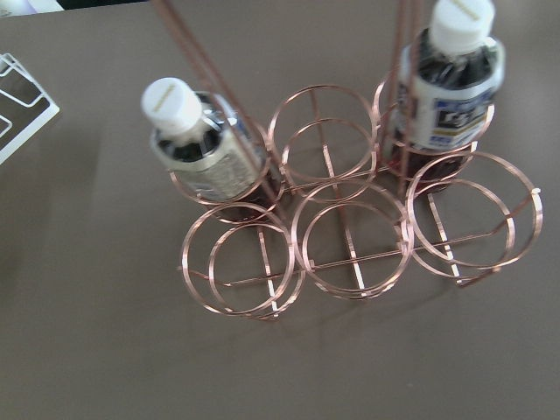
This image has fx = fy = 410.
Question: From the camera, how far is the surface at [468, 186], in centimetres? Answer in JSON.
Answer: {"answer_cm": 43}

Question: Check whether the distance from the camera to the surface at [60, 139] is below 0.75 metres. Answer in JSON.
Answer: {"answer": true}

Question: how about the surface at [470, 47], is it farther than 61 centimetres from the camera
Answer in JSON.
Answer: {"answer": false}

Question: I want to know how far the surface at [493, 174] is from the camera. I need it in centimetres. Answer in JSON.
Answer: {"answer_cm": 43}

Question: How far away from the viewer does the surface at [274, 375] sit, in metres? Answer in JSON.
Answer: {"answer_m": 0.39}

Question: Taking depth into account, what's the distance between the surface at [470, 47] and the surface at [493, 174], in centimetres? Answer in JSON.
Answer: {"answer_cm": 21}

